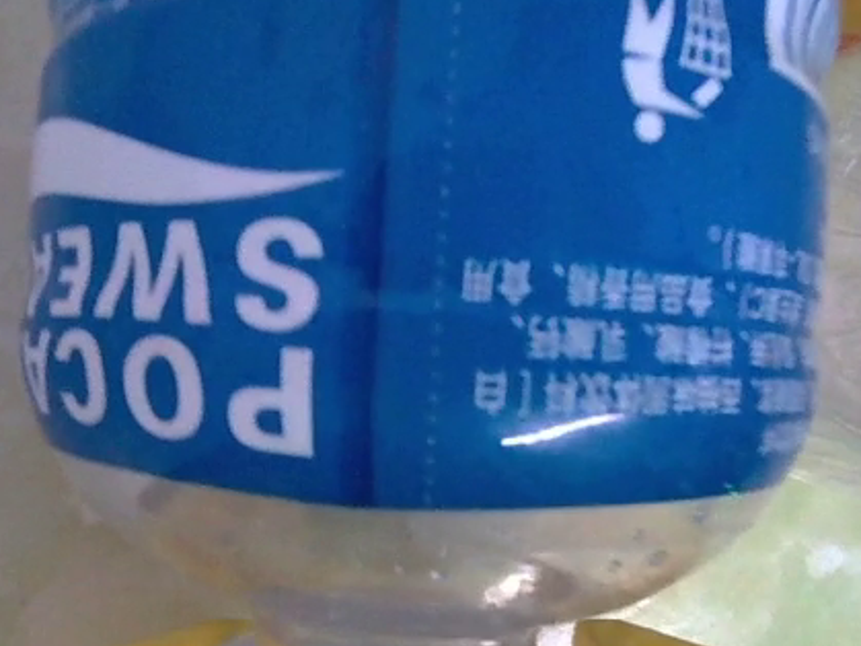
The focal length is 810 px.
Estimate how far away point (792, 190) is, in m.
0.061
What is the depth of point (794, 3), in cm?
6.0
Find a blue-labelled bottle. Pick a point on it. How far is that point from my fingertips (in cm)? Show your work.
Where the fingertips would meet: pixel (412, 608), depth ≈ 9.5 cm
Blue-labelled bottle: pixel (424, 171), depth ≈ 5.2 cm
Forward = object depth - fingertip depth = 5.2 - 9.5 = -4.3 cm
Right of the fingertips ≈ 0.0 cm
Down from the fingertips ≈ -4.1 cm
Straight-line distance = sqrt(forward^2 + right^2 + down^2) = sqrt((-4.3)^2 + 0.0^2 + (-4.1)^2) = 5.9 cm
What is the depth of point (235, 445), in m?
0.055
